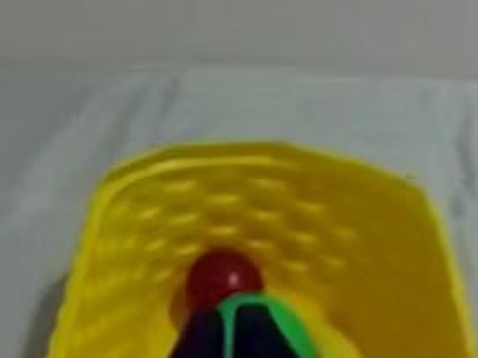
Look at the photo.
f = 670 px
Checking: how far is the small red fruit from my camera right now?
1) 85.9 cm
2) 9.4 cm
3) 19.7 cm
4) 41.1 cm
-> 4) 41.1 cm
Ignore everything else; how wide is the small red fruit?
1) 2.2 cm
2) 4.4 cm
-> 2) 4.4 cm
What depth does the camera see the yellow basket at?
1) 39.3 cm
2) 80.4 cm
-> 1) 39.3 cm
